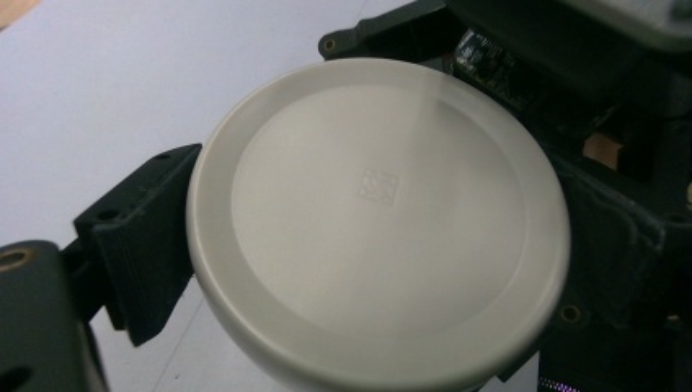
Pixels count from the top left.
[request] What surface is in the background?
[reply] There is a plain, whitish surface behind the gripper.
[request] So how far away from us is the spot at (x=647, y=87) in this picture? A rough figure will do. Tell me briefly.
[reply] Maybe 10 centimeters.
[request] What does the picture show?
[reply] A round, off-white object with a raised rim and a small embossed mark sits between the dark jaws of a gripper.
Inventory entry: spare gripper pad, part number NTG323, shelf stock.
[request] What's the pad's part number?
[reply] The part number is NTG323.
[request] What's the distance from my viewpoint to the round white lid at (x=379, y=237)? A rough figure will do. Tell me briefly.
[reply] Close to 7 centimeters.
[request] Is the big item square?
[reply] No, it's round.
